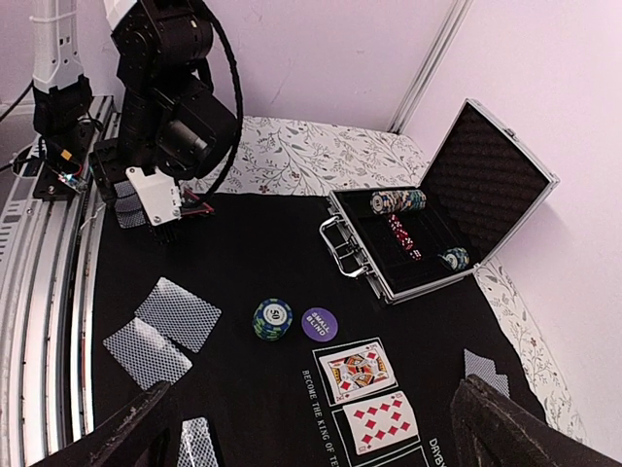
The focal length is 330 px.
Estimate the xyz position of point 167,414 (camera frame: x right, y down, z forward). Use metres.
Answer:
(-0.046, 0.058, 0.087)

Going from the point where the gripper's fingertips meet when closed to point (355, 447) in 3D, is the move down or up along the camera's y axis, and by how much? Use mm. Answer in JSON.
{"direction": "down", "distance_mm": 181}

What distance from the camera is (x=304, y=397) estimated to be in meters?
0.332

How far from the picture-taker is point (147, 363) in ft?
0.979

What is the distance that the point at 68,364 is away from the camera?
0.888 ft

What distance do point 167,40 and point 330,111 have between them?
2.056 feet

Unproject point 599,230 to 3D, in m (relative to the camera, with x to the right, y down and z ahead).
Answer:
(0.484, -0.003, 0.414)

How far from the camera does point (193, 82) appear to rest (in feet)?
0.915

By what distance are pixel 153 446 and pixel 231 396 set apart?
257 millimetres

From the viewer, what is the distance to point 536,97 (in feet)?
1.654

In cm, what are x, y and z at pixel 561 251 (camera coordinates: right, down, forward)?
(45.1, 3.6, 48.4)

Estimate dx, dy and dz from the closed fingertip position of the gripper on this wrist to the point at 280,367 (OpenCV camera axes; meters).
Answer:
(-0.037, 0.099, 0.254)

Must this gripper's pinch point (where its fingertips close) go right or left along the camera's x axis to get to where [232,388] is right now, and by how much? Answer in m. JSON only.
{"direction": "left", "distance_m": 0.085}

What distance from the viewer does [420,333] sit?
1.430 ft

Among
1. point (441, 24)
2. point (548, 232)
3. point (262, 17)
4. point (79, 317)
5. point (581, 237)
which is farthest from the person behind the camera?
point (441, 24)

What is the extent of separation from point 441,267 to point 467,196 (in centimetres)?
13.2

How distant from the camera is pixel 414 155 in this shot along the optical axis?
787 mm

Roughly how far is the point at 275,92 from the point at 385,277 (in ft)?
1.665

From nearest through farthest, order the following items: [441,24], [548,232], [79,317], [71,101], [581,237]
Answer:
[79,317]
[71,101]
[581,237]
[548,232]
[441,24]

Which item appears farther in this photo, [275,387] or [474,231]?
[474,231]

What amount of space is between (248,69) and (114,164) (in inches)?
17.23

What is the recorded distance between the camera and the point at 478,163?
1.613 ft

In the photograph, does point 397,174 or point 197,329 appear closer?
point 197,329

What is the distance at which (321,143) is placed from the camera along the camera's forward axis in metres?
0.682

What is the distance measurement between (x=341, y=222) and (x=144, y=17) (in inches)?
15.00

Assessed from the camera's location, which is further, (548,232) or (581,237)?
(548,232)

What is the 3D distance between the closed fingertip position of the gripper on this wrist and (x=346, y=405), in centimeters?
28.9
